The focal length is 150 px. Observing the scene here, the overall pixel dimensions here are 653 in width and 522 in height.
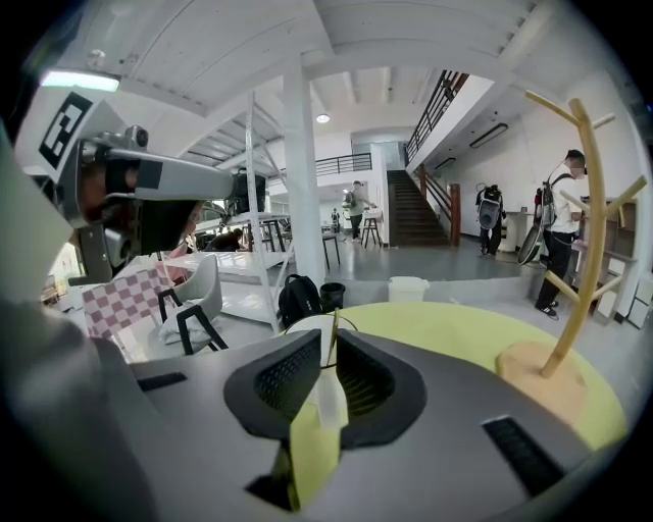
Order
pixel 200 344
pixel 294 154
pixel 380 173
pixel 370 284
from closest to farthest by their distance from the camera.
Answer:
1. pixel 200 344
2. pixel 294 154
3. pixel 370 284
4. pixel 380 173

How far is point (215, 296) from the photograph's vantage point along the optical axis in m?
0.676

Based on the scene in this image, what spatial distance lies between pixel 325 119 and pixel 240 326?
7.238 metres

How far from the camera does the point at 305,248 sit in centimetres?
141.4

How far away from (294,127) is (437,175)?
18.094 feet

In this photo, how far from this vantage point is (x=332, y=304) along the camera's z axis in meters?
1.461

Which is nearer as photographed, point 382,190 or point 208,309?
point 208,309

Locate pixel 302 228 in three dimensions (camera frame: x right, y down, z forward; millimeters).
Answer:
(-230, -274, 1370)

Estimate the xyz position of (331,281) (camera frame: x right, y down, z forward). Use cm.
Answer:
(3.5, 25.0, 167.3)

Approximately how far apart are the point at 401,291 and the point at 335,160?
21.584 feet

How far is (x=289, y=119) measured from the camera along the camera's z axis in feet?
3.716

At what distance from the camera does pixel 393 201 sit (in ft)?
9.178

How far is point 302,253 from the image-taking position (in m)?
1.435

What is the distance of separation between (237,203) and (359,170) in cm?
616.4

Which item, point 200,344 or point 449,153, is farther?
point 449,153

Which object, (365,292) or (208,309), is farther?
(365,292)

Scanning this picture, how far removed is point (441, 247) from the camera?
268.9 cm

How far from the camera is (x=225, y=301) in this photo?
1555mm

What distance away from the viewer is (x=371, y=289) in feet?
5.112

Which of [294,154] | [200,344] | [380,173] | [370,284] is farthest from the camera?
[380,173]

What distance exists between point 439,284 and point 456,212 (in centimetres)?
229.2

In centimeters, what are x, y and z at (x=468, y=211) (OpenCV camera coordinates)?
(389.9, -132.0, 329.4)

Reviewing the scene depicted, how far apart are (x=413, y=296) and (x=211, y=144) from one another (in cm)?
233.9
